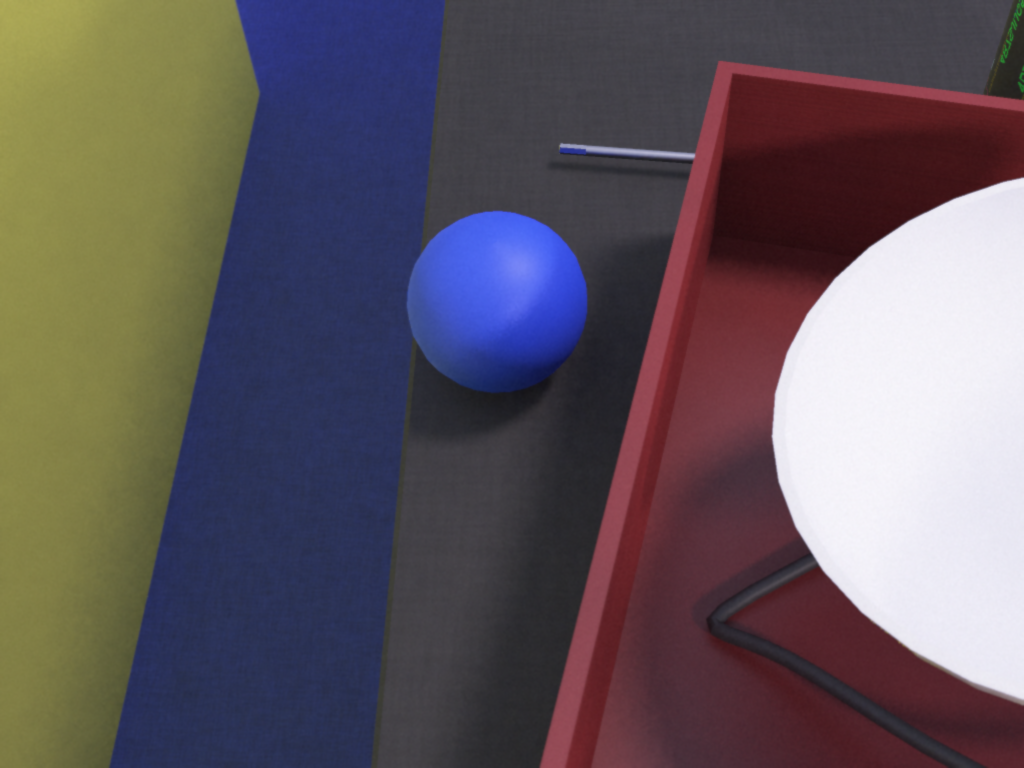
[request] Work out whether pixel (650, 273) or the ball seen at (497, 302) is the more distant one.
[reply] pixel (650, 273)
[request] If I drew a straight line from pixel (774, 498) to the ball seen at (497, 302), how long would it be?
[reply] about 10.2 centimetres
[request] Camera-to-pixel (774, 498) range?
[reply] about 37.9 centimetres
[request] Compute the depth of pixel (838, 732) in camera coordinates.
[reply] about 33.5 centimetres
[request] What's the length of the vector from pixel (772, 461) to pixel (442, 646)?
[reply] about 11.6 centimetres
